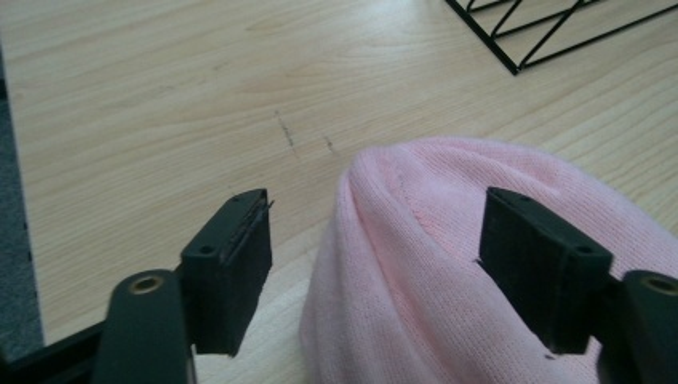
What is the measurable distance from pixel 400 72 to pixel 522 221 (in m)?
0.175

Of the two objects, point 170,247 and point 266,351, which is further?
point 170,247

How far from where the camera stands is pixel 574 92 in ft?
0.750

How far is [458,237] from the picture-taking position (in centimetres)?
14.8

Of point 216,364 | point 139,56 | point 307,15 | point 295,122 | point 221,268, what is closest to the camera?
point 221,268

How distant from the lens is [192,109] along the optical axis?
0.219 meters

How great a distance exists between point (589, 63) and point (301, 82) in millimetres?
201

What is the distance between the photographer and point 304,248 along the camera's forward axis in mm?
179

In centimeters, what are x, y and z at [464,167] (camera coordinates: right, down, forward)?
(5.9, -1.1, 16.2)

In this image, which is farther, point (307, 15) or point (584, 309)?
point (307, 15)

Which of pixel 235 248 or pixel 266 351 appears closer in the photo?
pixel 235 248

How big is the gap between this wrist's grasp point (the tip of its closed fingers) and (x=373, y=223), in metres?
0.035

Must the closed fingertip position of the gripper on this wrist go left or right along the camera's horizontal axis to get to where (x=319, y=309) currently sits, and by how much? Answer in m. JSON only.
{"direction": "left", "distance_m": 0.019}

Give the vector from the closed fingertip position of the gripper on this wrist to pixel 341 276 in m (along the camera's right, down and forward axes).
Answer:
(-0.009, 0.029, 0.033)

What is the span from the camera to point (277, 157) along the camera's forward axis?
0.667ft

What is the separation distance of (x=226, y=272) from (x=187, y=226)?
127 millimetres

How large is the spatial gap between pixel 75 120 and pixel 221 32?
112 mm

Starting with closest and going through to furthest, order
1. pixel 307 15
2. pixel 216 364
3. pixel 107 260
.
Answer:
pixel 216 364 < pixel 107 260 < pixel 307 15

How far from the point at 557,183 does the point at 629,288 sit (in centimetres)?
10.9

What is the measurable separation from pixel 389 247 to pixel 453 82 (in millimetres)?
143

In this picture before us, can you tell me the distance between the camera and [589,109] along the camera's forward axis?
0.222 metres

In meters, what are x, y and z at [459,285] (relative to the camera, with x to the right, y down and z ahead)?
(0.043, 0.033, 0.122)

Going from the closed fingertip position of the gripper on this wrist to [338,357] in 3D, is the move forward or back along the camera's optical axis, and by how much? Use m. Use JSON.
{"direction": "forward", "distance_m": 0.024}

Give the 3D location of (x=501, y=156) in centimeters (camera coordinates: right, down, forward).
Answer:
(7.7, -1.7, 16.2)

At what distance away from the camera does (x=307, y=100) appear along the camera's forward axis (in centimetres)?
22.3

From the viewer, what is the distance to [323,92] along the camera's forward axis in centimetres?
22.6

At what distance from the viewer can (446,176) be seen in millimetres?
163
